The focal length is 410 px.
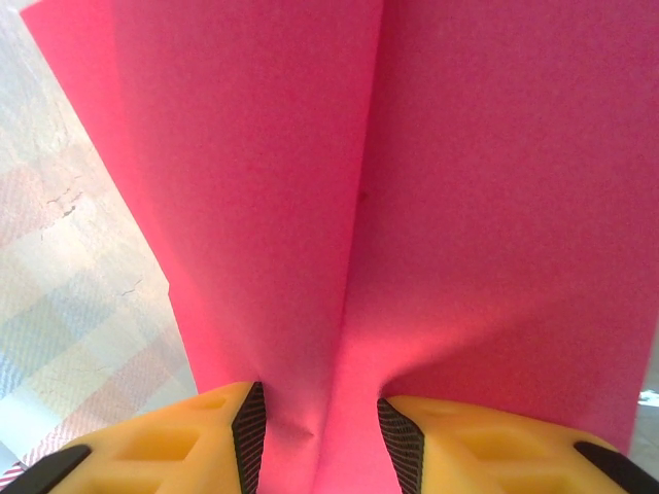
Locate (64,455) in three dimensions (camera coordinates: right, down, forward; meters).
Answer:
(-0.039, 0.031, 0.060)

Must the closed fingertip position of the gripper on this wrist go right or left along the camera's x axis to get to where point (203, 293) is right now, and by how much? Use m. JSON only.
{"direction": "left", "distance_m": 0.027}

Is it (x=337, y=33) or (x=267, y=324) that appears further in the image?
(x=267, y=324)

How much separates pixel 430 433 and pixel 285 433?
0.155 feet

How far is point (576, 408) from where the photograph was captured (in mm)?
66

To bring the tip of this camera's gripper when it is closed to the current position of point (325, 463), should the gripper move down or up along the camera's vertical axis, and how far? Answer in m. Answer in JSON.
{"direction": "down", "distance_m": 0.020}

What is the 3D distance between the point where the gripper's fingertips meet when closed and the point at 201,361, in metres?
0.035

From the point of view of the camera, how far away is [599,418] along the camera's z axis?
6.5 cm

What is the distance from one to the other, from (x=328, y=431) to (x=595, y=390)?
5.6 centimetres

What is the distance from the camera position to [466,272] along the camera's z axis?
62 mm

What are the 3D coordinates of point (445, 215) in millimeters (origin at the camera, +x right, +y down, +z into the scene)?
(17, -5, 59)

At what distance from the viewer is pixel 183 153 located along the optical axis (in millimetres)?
68

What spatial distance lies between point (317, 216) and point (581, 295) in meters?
0.040

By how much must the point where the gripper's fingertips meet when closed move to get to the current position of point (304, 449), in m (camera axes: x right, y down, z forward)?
(-0.007, 0.016, 0.009)

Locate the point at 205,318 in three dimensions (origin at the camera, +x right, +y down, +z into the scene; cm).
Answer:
(-2.7, 1.6, 9.1)

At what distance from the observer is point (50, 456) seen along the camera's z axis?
60 millimetres

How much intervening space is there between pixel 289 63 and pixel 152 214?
0.042 metres

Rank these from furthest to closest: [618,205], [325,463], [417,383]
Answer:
[325,463] → [417,383] → [618,205]

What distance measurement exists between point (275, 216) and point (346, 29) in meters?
0.030

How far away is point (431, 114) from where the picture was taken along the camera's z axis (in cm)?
5.3

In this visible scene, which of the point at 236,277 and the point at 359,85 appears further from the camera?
the point at 236,277

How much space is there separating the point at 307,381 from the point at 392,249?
0.126 ft

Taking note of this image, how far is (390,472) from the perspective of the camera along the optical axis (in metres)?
0.095

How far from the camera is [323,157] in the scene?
0.060 metres

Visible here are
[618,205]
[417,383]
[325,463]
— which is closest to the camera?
[618,205]

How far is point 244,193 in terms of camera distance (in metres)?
0.067

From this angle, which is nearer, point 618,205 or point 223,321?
point 618,205
